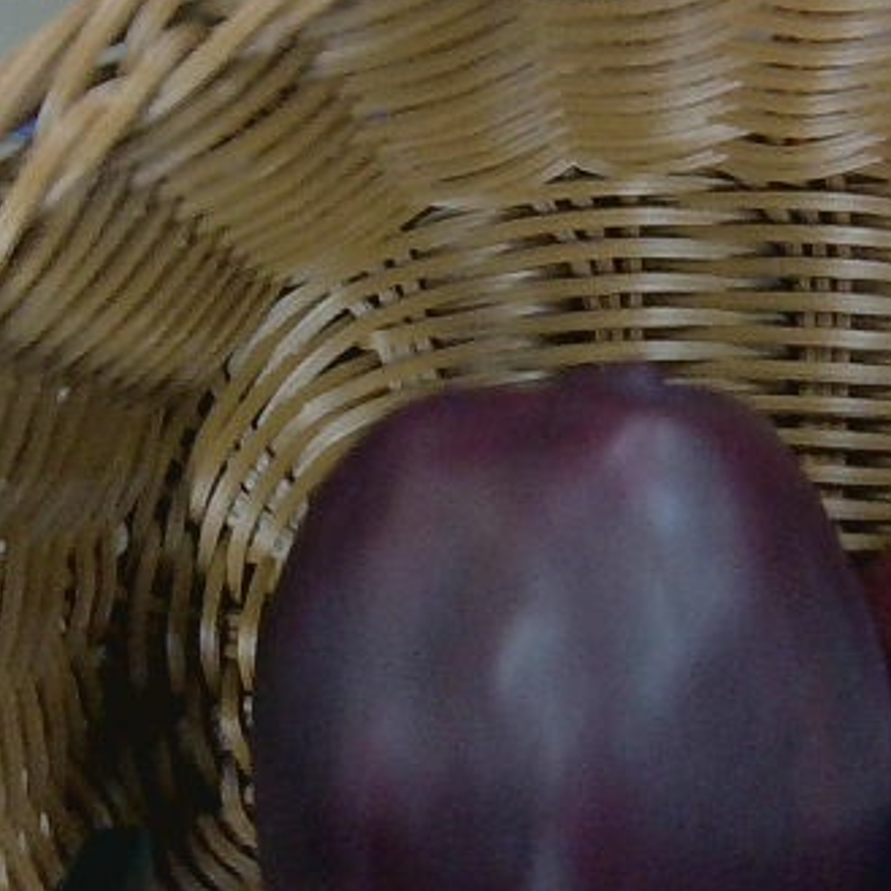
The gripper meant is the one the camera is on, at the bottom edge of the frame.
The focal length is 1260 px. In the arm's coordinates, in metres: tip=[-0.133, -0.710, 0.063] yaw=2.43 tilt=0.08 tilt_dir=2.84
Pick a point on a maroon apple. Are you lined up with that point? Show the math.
Maroon apple: at (580, 694)
Spot straight below the gripper: (528, 848)
Gap right in the image ≈ 0.002 m
Gap up in the image ≈ 0.027 m
Image right, in the arm's axes = (cos(yaw), sin(yaw)) = (cos(2.43), sin(2.43)) = (-0.757, 0.653)
Image up, in the arm's axes = (-sin(yaw), cos(yaw)) = (-0.653, -0.757)
Move = gap right * image right + gap up * image up = 0.002 * (-0.757, 0.653) + 0.027 * (-0.653, -0.757) = (-0.019, -0.019) m
Target = tip + move = (-0.133, -0.710) + (-0.019, -0.019) = (-0.152, -0.729) m
Length of the move = sqrt((-0.019)^2 + (-0.019)^2) = 0.027 m
Lined up (within 0.02 m)? 0.027 >= 0.02, so no
